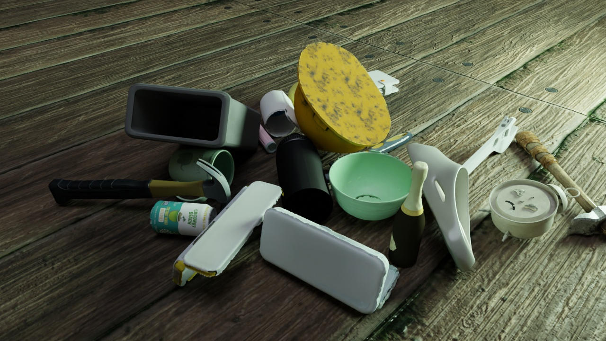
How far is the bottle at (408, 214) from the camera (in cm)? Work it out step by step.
Edge pixels: (422, 161), (398, 266)
Actual size across the view ≈ 16.1 cm
Apparent size = √((422 − 398)² + (266 − 161)²) = 108 px
Focal length ≈ 430 px
Distance from the camera = focal length × actual size / apparent size = 430 × 16.1 / 108 = 64.1 cm
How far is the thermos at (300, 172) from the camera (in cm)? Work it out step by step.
Edge pixels: (291, 133), (318, 223)
Actual size across the view ≈ 17.6 cm
Apparent size = √((318 − 291)² + (223 − 133)²) = 94 px
Distance from the camera = focal length × actual size / apparent size = 430 × 17.6 / 94 = 80.5 cm
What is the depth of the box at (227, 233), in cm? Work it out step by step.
Edge pixels: (275, 185), (179, 285)
Actual size across the view ≈ 21.8 cm
Apparent size = √((275 − 179)² + (285 − 185)²) = 139 px
Distance from the camera = focal length × actual size / apparent size = 430 × 21.8 / 139 = 67.4 cm
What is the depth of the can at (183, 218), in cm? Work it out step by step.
Edge pixels: (150, 212), (214, 217)
Actual size across the view ≈ 10.9 cm
Apparent size = √((214 − 150)² + (217 − 212)²) = 64 px
Distance from the camera = focal length × actual size / apparent size = 430 × 10.9 / 64 = 73.2 cm
